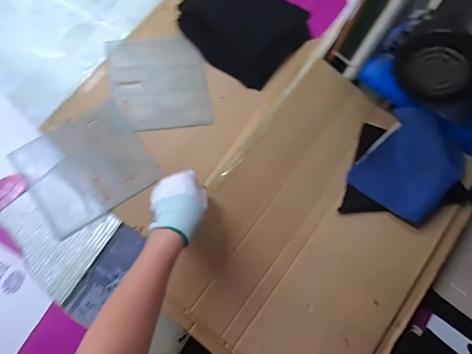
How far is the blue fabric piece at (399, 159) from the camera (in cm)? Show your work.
Opposite edges: (435, 116), (369, 200)
Physical span ≈ 18.5 cm
Span in the image = √((435 - 369)² + (200 - 116)²) = 107 px
Focal length ≈ 340 px
Depth = focal length × physical span / span in the image = 340 × 18.5 / 107 = 58.8 cm
